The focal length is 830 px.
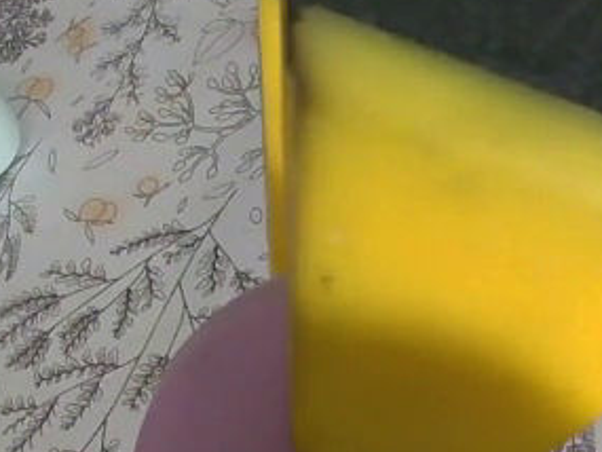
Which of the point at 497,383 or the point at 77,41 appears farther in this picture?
the point at 77,41

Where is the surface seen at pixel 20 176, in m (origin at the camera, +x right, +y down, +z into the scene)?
(-0.100, -0.017, 0.298)

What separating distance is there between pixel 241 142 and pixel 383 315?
0.24 metres

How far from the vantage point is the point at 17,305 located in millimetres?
267

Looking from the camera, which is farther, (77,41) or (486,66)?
(77,41)

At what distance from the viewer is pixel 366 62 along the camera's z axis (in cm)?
4.3

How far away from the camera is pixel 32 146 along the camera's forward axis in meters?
0.30

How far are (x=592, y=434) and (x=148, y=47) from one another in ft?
0.71

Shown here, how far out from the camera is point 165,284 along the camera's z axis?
0.860 ft

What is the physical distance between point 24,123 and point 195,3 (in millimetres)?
82

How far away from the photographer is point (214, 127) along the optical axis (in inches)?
11.67

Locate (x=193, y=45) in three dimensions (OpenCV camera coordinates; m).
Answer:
(-0.041, -0.069, 0.322)

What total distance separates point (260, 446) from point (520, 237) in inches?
1.33

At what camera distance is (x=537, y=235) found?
0.05 metres

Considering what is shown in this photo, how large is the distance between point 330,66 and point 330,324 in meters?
0.02

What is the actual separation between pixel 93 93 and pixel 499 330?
28.4 centimetres

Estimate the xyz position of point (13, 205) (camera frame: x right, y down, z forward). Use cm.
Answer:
(-10.0, -0.7, 29.1)

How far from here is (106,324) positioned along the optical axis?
258mm

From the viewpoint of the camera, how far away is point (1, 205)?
0.29m

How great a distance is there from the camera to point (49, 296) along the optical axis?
0.875 feet
